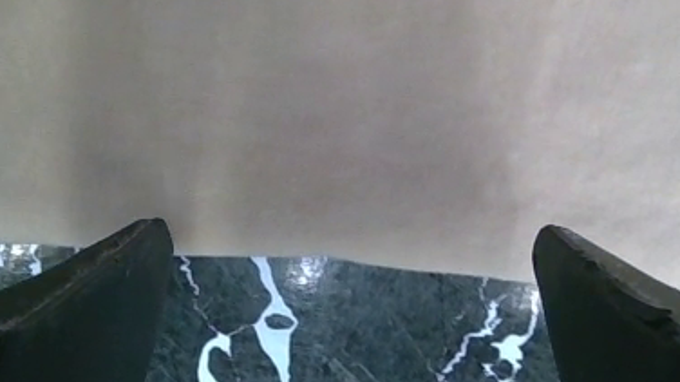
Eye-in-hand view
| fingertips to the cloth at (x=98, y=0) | 0.073 m |
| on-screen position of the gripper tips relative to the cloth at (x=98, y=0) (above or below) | below |
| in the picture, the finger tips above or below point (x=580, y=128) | below |
